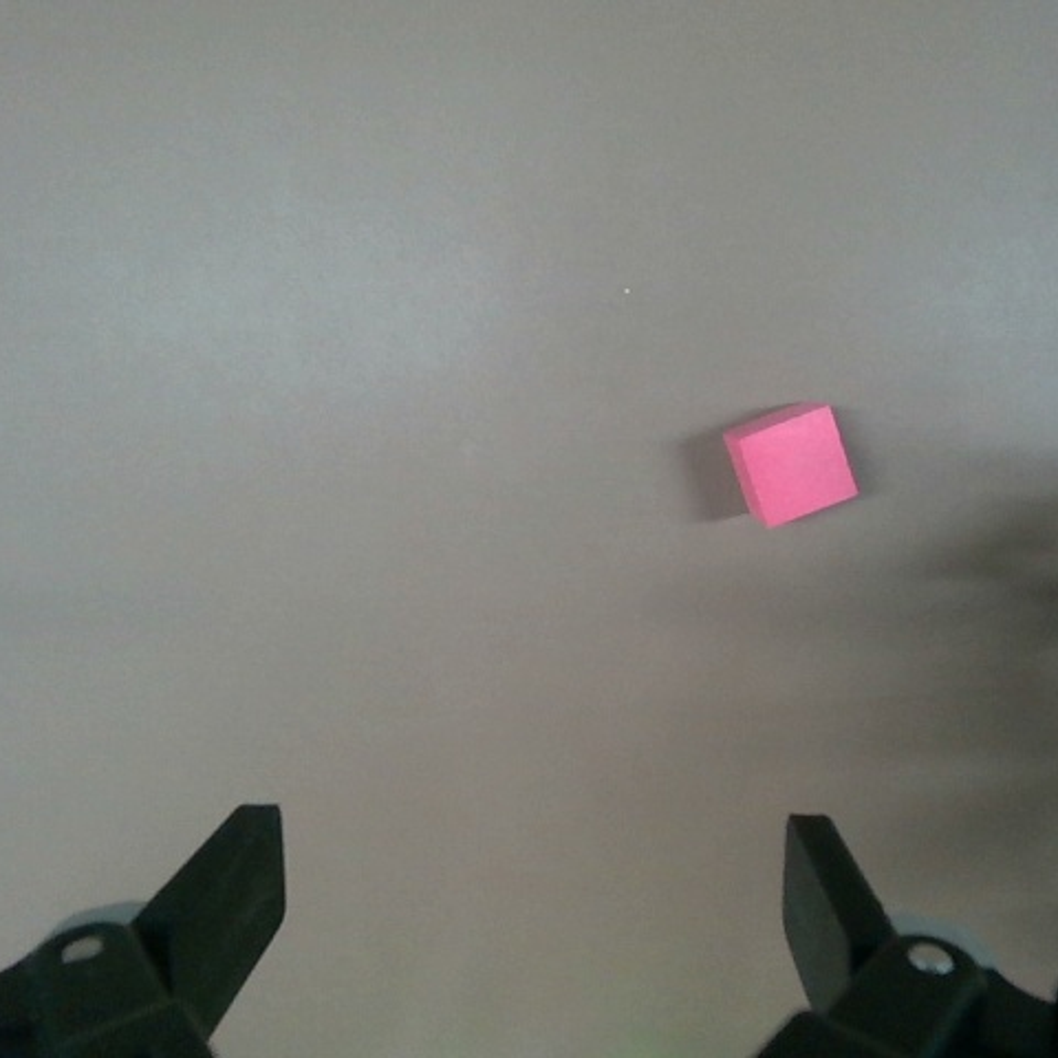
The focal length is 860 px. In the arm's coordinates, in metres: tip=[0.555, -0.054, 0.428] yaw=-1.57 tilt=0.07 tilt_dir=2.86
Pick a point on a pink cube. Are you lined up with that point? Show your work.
Pink cube: pixel (790, 457)
Where the gripper would land: (585, 534)
Error right in the picture ≈ 0.127 m
Error up in the picture ≈ 0.054 m
Picture right, in the arm's axes = (cos(yaw), sin(yaw)) = (cos(-1.57), sin(-1.57)) = (0.001, -1.000)
Picture up, in the arm's axes = (-sin(yaw), cos(yaw)) = (1.000, 0.001)
Move = error right · picture right + error up · picture up = 0.127 · (0.001, -1.000) + 0.054 · (1.000, 0.001) = (0.054, -0.127) m
New position = tip + move = (0.555, -0.054) + (0.054, -0.127) = (0.609, -0.181) m
Distance to move = √(0.054² + (-0.127)²) = 0.138 m
Lined up (within 0.02 m)? 0.138 ≥ 0.02, so no
